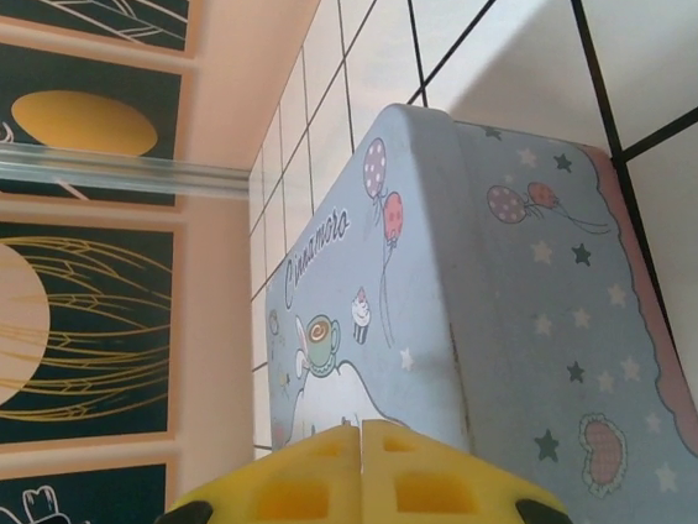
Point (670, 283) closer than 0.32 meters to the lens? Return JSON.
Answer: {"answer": true}
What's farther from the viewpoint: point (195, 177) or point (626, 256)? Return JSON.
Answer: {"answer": "point (195, 177)"}
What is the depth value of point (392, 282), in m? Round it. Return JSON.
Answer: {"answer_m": 0.13}
